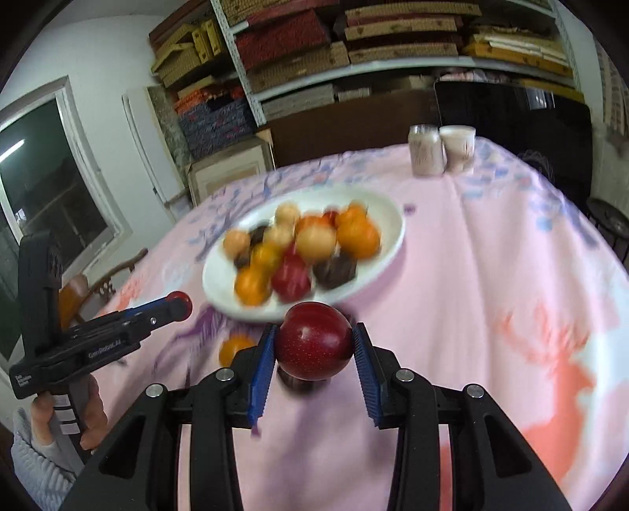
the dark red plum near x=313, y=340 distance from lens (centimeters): 10.4
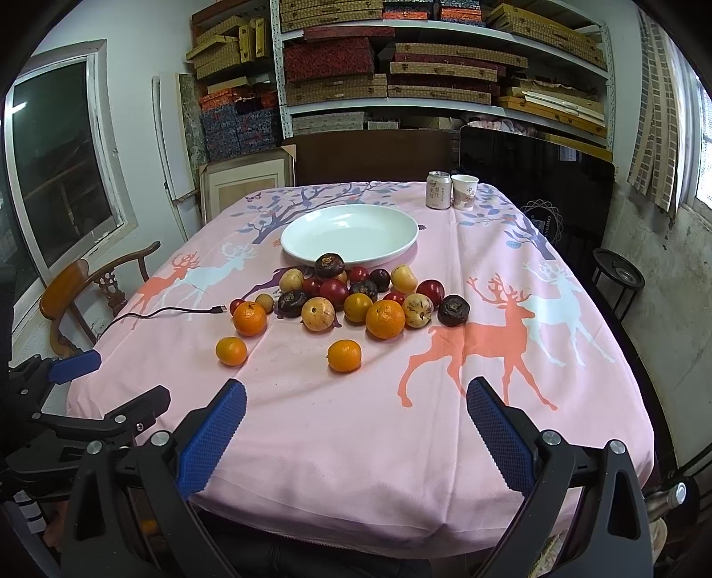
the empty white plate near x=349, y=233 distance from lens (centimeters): 54.6
